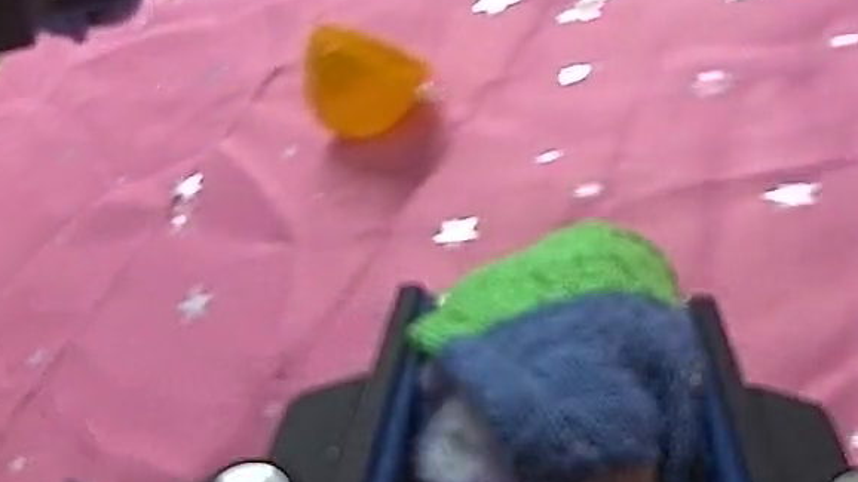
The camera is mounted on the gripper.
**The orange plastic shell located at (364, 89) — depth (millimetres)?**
about 289mm

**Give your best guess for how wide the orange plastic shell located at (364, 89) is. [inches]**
about 1.7in

